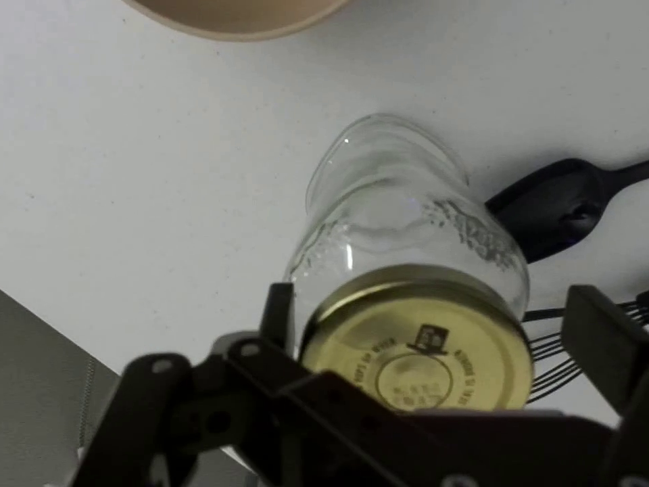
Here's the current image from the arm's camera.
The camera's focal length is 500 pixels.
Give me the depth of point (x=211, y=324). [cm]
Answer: 35.3 cm
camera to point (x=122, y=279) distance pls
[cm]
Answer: 34.0 cm
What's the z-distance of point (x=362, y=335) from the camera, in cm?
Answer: 14.9 cm
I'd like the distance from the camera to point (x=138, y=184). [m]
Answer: 0.307 m
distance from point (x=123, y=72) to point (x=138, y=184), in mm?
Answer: 65 mm
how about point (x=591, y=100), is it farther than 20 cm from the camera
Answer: yes
